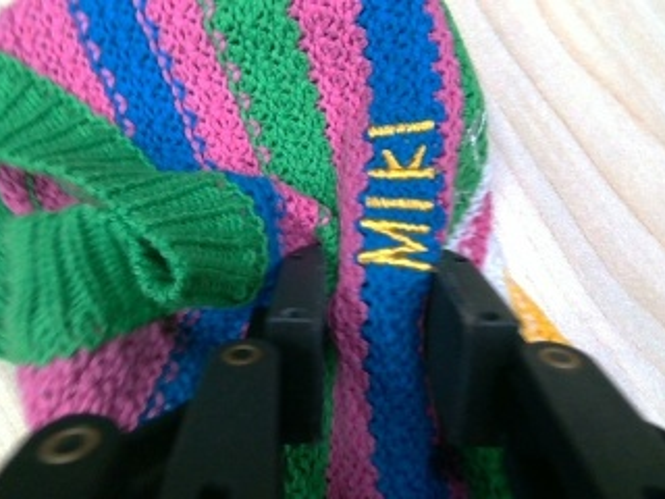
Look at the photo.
dist the surface at <487, 319> to the hat near <231, 156> (inches) = 2.4
range to the surface at <219, 30> (inches) = 3.7
the surface at <487, 319> depth from viewpoint (inches) = 2.8
estimated 3D distance, the surface at <52, 181> to the surface at <306, 348> (inches) = 2.6
measured depth of the hat near <231, 156> (inches) = 3.8
measured depth of the surface at <645, 192> (inches) = 4.7
point-to-point distance the surface at <196, 298>–the surface at <300, 163> (inches) = 1.4
the surface at <52, 181> distance from viewpoint (inches) = 3.7
